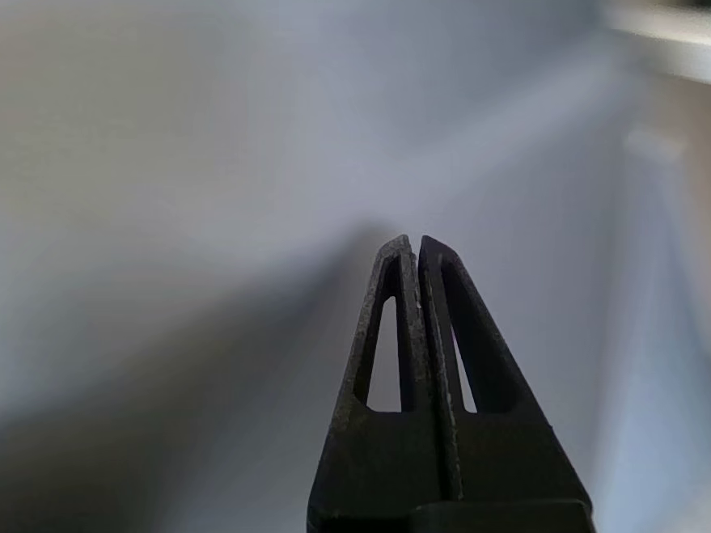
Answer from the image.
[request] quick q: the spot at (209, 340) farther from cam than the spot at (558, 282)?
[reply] No
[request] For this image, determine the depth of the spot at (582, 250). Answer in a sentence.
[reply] The camera sees the spot at (582, 250) at a depth of 18.1 inches.
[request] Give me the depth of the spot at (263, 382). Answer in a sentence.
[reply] Seen from the camera, the spot at (263, 382) lies at a depth of 14.8 inches.
